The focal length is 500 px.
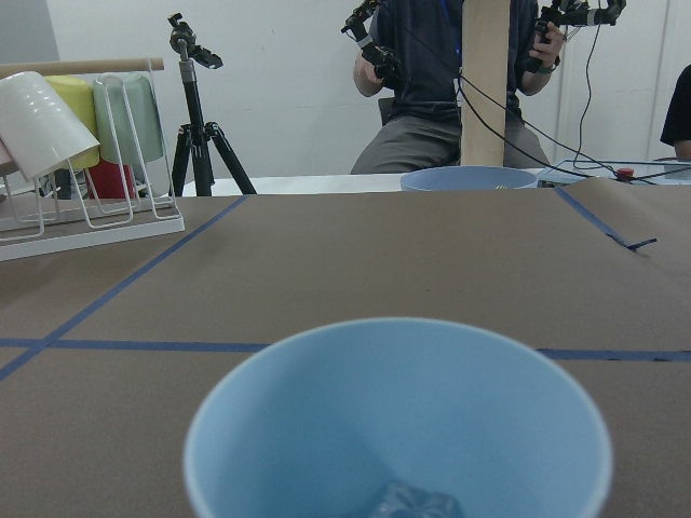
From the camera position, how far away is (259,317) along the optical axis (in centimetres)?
34.7

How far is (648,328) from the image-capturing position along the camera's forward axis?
31.8cm

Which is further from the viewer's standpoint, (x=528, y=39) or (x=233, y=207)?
(x=528, y=39)

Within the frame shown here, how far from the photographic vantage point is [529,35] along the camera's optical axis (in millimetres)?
1389

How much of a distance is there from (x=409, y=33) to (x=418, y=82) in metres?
0.143

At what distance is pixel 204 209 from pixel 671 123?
1.421m

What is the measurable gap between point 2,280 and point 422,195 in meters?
0.469

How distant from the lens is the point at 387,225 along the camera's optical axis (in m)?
0.543

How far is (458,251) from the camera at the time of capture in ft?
1.512

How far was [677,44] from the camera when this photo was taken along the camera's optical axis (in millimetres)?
2106

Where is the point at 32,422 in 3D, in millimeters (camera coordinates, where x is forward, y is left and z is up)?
(249, 156, -80)

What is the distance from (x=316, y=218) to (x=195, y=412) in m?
0.351

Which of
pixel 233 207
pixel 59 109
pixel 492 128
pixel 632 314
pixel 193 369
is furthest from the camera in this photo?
pixel 492 128

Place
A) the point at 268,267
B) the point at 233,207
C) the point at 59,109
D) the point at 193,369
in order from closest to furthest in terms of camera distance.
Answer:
the point at 193,369
the point at 268,267
the point at 59,109
the point at 233,207

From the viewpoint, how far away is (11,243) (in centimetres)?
50.1

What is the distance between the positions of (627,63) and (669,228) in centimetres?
205.1

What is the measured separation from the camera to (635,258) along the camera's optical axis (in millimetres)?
431

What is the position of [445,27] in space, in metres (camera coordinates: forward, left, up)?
(1.463, -0.289, 0.684)

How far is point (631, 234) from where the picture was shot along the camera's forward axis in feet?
1.613

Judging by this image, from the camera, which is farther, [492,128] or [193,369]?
[492,128]

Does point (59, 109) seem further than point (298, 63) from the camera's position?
No

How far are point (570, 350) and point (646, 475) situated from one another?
3.88 inches

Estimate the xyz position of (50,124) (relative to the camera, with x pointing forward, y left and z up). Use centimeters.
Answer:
(45.8, 27.1, 12.6)
